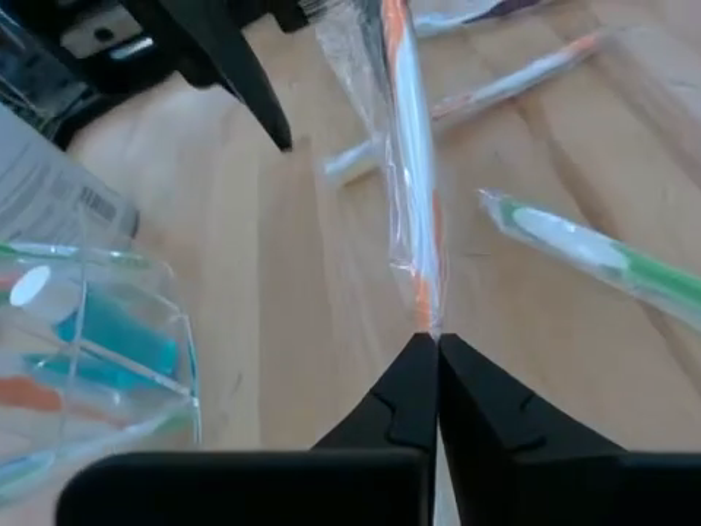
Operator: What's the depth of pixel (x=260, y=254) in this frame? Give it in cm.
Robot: 32.0 cm.
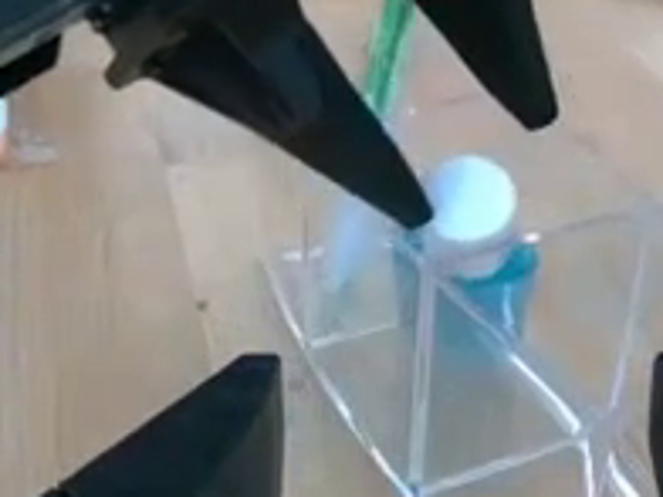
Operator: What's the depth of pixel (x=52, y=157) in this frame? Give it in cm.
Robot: 43.9 cm.
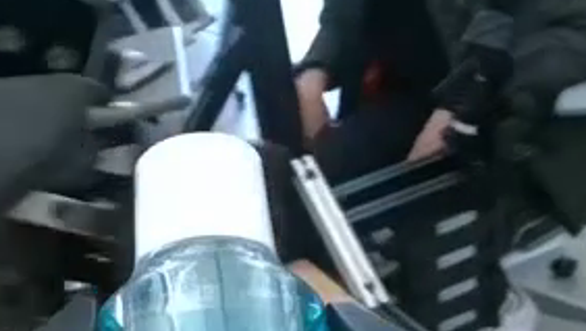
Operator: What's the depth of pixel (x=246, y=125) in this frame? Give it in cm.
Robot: 62.0 cm.
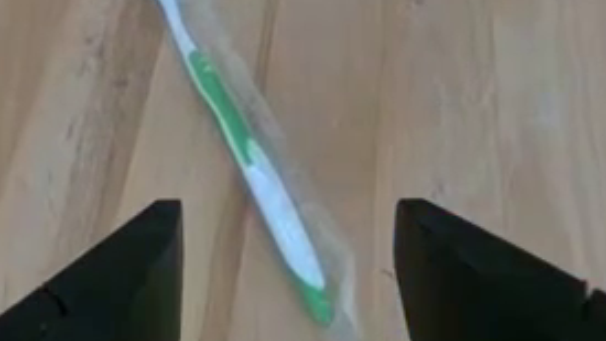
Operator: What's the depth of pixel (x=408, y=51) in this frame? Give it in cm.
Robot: 30.3 cm.
